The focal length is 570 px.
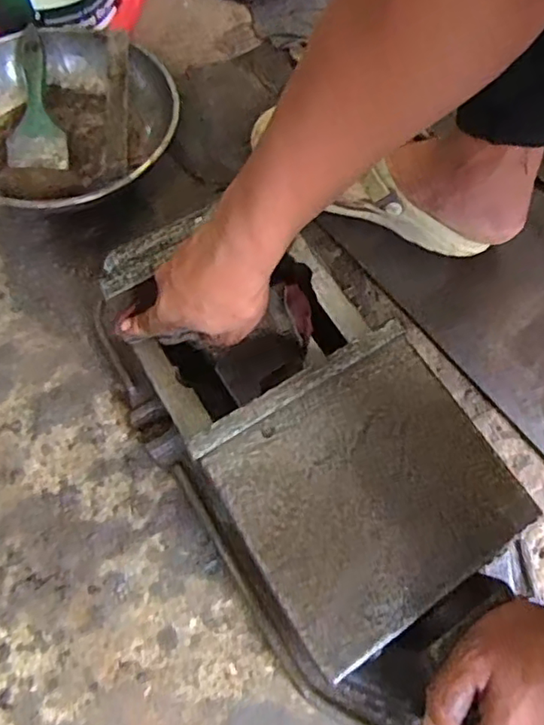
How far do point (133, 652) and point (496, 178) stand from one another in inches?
19.22

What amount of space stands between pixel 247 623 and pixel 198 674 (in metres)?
0.050

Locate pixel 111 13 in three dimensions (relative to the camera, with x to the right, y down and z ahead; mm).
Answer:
(-204, -446, 713)

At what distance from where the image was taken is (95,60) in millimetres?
672

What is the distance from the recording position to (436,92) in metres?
0.261

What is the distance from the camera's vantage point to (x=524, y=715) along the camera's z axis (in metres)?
0.312

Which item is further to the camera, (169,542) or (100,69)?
(100,69)

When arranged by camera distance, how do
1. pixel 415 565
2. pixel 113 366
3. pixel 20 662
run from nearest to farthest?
pixel 415 565
pixel 20 662
pixel 113 366

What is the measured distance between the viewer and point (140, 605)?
47.8 centimetres

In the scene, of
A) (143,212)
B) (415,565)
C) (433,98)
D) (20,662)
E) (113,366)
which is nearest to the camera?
(433,98)

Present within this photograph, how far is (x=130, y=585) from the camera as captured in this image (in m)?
0.483

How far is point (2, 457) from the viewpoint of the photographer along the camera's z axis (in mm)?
521

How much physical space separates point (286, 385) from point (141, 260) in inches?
6.11

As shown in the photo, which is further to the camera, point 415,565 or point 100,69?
point 100,69

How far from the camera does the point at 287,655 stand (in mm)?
434

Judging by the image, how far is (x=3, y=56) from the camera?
65.6cm

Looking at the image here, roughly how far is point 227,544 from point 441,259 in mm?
344

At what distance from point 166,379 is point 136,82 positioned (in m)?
0.397

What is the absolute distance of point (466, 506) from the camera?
0.387 meters

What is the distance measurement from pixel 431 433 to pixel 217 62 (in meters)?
0.572

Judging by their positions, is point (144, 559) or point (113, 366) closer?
point (144, 559)

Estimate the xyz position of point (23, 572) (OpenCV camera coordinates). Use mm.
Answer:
(-200, 168, 488)

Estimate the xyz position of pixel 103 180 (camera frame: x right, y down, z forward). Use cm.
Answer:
(-18.5, -20.1, 63.0)
